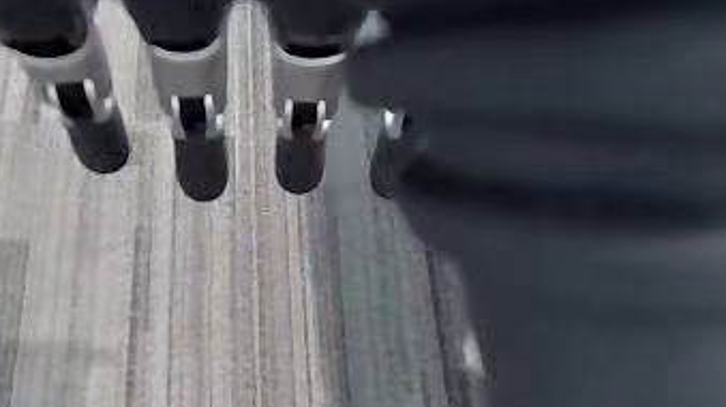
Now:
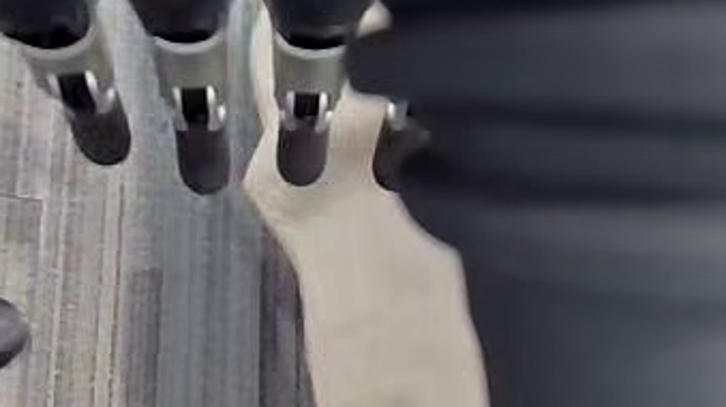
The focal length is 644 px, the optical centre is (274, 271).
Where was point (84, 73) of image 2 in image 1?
on the gripper
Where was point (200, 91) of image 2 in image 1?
on the gripper
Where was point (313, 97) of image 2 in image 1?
on the gripper
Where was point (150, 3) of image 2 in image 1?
on the gripper
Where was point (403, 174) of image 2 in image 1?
on the gripper
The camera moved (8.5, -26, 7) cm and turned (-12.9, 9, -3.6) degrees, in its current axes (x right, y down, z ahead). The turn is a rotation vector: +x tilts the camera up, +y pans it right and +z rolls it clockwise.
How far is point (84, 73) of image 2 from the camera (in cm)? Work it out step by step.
In image 1: it moves with the camera, so can't triangulate
Depth by eye ≈ 13.1 cm
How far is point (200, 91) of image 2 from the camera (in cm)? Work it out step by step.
In image 1: it moves with the camera, so can't triangulate
Depth by eye ≈ 14.7 cm
